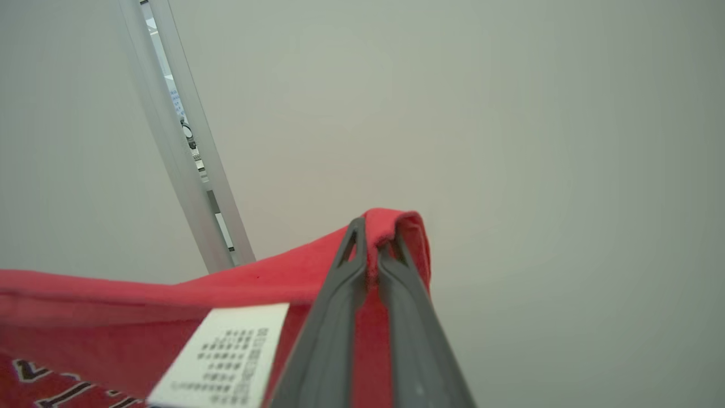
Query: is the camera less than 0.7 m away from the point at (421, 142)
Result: yes
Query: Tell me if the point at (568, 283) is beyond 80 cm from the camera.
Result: no
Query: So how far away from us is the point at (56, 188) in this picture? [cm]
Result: 44.1 cm
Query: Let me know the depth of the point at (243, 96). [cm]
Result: 42.0 cm
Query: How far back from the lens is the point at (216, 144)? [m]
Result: 0.435 m
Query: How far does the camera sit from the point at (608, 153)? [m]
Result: 0.420 m
